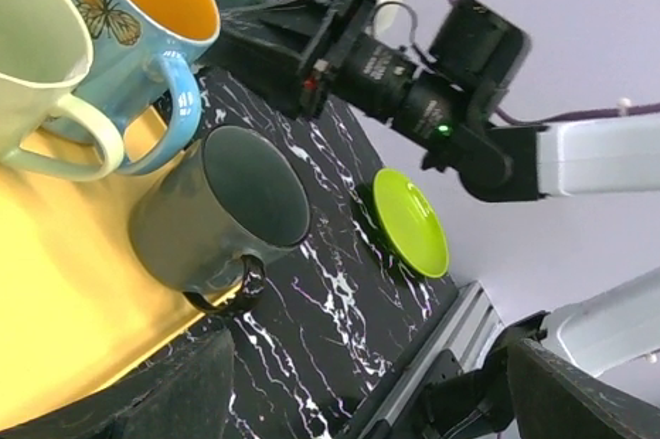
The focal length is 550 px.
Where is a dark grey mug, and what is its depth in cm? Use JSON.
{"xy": [190, 223], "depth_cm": 32.3}
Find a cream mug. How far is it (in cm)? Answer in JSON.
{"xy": [7, 57], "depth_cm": 29.6}
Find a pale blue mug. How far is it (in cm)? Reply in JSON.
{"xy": [162, 41], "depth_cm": 29.5}
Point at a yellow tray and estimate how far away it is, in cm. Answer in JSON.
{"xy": [43, 310], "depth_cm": 29.4}
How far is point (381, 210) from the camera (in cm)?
65.8
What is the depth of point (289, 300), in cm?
46.6
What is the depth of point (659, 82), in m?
0.66
